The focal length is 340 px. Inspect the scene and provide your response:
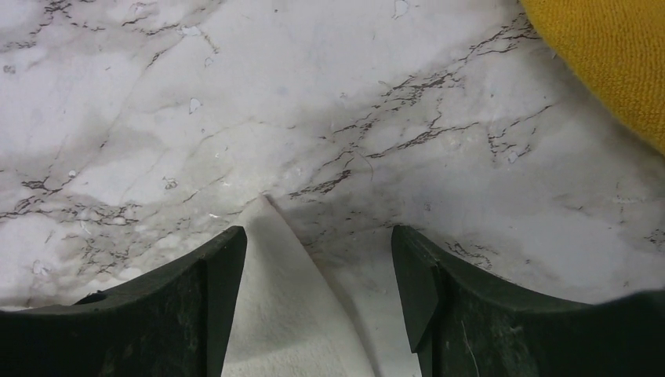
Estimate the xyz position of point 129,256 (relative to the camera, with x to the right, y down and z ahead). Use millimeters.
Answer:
(-108, 34, 177)

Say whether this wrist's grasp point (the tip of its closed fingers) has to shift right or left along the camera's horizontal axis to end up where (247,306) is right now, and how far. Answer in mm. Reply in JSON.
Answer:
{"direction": "left", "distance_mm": 37}

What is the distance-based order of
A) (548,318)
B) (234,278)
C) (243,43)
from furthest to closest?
(243,43) > (234,278) > (548,318)

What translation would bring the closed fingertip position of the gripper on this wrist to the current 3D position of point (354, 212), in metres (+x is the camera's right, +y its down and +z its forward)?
(0.015, -0.009, 0.006)

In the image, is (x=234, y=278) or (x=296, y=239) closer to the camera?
(x=234, y=278)

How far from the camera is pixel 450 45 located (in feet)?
0.458

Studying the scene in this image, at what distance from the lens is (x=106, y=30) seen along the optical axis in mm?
164

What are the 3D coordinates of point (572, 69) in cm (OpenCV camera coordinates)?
(8.2, -4.2, 11.5)

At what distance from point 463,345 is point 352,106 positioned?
0.349 feet

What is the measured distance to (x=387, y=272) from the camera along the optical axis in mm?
156

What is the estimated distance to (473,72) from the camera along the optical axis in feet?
0.457

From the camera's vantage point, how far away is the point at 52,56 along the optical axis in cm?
17.1

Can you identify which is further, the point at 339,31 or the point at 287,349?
the point at 287,349

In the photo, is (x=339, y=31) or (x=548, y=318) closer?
(x=548, y=318)

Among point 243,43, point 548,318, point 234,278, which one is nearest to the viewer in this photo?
point 548,318

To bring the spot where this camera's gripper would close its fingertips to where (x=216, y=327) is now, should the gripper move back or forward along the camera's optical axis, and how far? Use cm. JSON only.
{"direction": "back", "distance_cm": 3.9}

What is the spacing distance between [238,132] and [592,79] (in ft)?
0.459

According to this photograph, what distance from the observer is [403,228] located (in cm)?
13.7

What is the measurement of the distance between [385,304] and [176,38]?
15.9 centimetres

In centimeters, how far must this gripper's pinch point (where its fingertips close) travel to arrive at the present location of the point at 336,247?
1.4

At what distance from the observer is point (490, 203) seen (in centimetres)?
14.4

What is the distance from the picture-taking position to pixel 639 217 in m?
0.136

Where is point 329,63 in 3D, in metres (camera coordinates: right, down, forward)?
(-0.002, -0.056, 0.149)

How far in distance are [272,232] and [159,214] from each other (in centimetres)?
6.0

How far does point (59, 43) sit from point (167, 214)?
10.2 cm

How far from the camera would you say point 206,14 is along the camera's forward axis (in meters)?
0.155

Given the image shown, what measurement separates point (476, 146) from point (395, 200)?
4.1 centimetres
